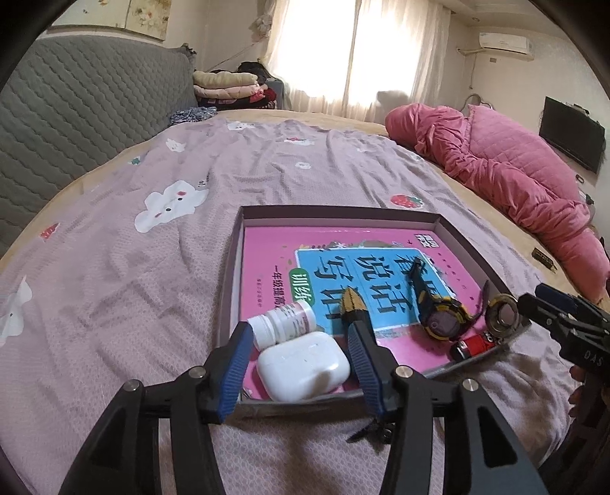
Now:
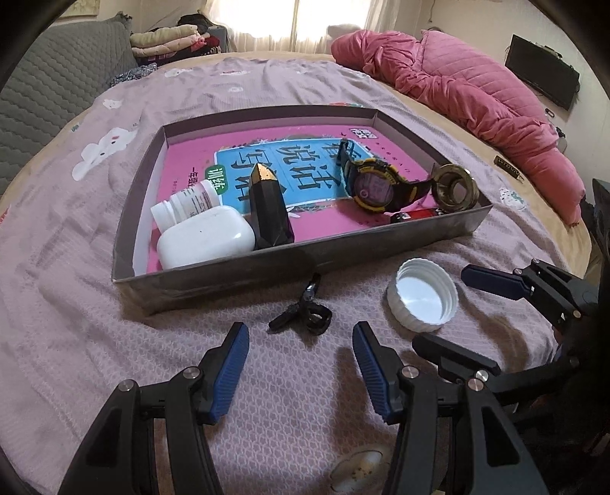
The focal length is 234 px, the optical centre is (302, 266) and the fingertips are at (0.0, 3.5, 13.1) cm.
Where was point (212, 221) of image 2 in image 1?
[315, 351]
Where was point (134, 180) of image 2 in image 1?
[226, 280]
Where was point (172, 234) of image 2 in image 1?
[275, 357]
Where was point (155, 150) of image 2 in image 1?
[236, 237]
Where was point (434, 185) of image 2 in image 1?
[487, 310]
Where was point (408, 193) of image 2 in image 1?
[469, 325]
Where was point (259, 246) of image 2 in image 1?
[354, 377]
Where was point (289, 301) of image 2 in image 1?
[368, 418]
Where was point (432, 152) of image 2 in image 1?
[486, 269]
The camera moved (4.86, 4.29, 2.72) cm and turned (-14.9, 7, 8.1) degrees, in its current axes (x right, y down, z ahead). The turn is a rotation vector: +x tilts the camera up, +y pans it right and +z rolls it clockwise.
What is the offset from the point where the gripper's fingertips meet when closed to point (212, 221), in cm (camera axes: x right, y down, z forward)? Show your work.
Match in image 1: (315, 351)
Lens distortion: too large to triangulate
Estimated depth ~ 13.1 cm
Right of the camera ~ -5.3 cm
Down from the camera ~ -2.7 cm
Offset = (right, down, depth) - fingertips = (-5.3, -2.7, 13.1) - (0.0, 3.5, 13.1) = (-5.3, -6.2, 0.0) cm
Between the fingers? no
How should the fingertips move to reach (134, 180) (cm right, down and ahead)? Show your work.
Match in image 1: (226, 280)
Lens distortion: too large to triangulate
Estimated depth ~ 14.1 cm
Right of the camera ~ -13.3 cm
Down from the camera ~ -6.8 cm
Offset = (right, down, depth) - fingertips = (-13.3, -6.8, 14.1) - (0.0, 3.5, 13.1) = (-13.3, -10.3, 1.0) cm
Between the fingers? no
